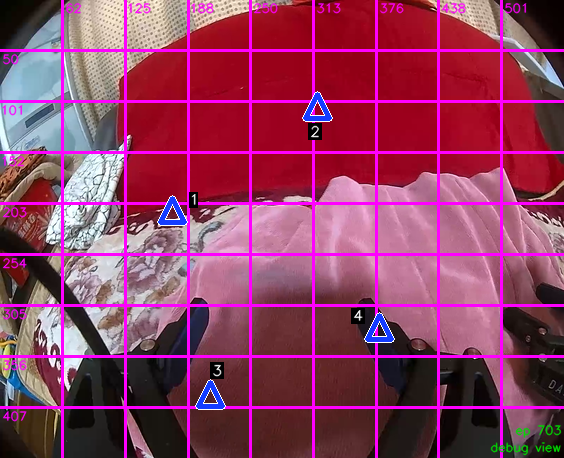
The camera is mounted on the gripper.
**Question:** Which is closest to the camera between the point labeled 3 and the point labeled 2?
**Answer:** the point labeled 3

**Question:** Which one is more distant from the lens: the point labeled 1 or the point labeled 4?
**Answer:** the point labeled 1

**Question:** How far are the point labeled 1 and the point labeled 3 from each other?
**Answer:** approx. 40 cm

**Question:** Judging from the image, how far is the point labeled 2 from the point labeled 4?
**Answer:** approx. 40 cm

